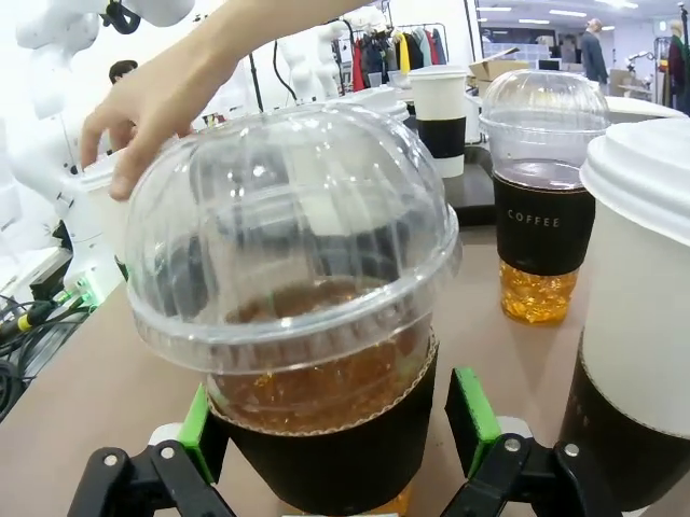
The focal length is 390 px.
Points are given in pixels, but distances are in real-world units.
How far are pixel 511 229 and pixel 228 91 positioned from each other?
2368 millimetres

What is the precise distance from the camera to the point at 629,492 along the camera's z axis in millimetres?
102

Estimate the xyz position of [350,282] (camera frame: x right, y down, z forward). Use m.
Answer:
(0.001, 0.003, 0.077)

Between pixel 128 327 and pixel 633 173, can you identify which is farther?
pixel 128 327

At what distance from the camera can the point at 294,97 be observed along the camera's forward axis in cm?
216.1

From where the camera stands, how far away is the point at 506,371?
0.234 metres

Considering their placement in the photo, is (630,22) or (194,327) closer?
(194,327)

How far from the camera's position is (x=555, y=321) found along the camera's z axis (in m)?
0.263

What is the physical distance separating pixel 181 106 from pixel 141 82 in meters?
0.044

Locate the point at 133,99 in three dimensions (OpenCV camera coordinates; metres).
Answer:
(-0.147, -0.117, 0.224)

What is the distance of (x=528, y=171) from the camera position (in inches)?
8.16

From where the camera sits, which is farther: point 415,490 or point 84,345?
point 84,345

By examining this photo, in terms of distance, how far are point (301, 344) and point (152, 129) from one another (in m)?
0.205

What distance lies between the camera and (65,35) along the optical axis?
571 mm

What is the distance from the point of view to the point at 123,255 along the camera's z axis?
25.3 cm

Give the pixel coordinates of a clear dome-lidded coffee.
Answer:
(292, 324)

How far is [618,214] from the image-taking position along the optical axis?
8.0cm
